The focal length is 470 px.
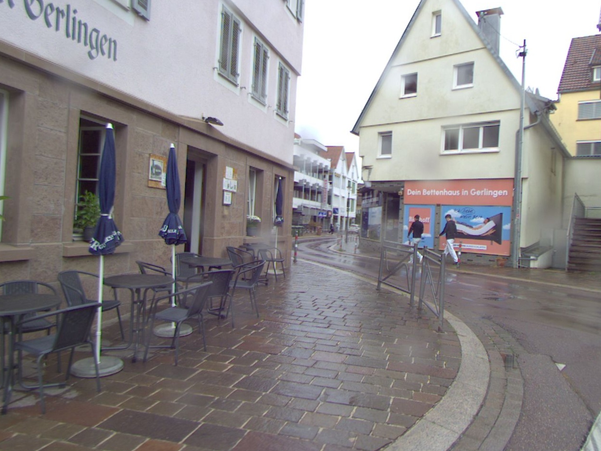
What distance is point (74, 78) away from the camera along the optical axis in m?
5.23

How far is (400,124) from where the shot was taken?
20.6 metres

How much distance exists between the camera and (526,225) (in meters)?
18.0

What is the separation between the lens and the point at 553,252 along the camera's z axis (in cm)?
2003

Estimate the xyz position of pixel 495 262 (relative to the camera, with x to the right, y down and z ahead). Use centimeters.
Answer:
(733, 132, 1735)

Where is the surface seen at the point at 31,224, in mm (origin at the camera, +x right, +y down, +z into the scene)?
(-2741, -7, 4917)

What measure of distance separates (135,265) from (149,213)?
79 cm

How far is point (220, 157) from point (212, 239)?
57.9 inches

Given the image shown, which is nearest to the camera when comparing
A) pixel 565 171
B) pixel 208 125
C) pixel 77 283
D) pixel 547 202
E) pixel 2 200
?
pixel 2 200

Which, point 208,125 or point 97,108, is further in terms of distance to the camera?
point 208,125

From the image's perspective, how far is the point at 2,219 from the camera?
474 cm

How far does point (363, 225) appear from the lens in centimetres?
2823

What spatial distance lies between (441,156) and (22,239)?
17152 millimetres

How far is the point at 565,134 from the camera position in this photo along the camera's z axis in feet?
105

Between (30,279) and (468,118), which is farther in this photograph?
(468,118)

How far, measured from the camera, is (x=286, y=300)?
1278 cm

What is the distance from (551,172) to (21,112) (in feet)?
81.6

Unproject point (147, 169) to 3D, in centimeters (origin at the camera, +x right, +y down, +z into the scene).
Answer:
(-215, -76, 670)

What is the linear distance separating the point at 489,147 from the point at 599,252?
5636 millimetres

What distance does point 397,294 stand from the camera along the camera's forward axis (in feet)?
29.3

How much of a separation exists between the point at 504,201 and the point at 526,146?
6.90 feet

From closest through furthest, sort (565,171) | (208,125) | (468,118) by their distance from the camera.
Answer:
(208,125)
(468,118)
(565,171)

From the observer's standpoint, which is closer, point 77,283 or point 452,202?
point 77,283
